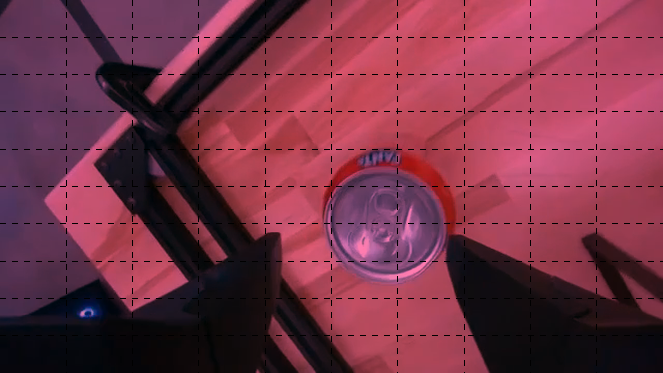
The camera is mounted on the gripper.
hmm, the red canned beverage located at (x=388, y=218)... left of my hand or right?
right
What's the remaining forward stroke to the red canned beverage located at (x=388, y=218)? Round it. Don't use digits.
seven centimetres
